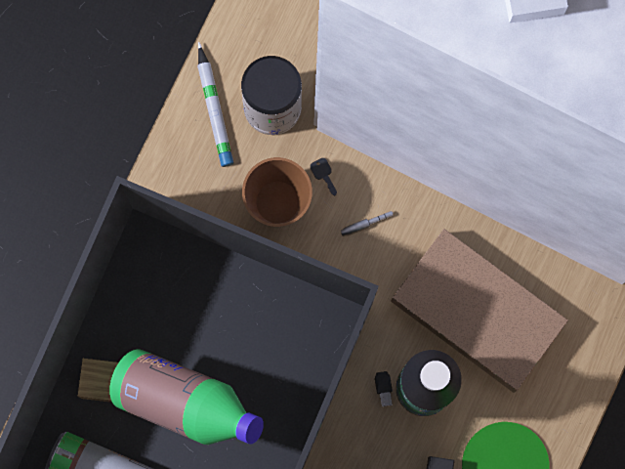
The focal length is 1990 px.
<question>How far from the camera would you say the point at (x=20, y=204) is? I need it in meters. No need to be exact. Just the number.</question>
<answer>3.1</answer>
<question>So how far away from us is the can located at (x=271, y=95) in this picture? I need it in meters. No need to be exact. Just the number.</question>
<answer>2.2</answer>
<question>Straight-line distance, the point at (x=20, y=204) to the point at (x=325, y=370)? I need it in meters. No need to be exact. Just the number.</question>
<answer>1.0</answer>
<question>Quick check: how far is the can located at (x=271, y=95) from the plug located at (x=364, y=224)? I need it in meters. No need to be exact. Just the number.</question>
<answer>0.2</answer>
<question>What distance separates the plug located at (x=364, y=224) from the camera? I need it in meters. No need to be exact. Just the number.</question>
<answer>2.3</answer>
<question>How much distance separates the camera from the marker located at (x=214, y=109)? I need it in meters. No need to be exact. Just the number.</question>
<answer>2.3</answer>
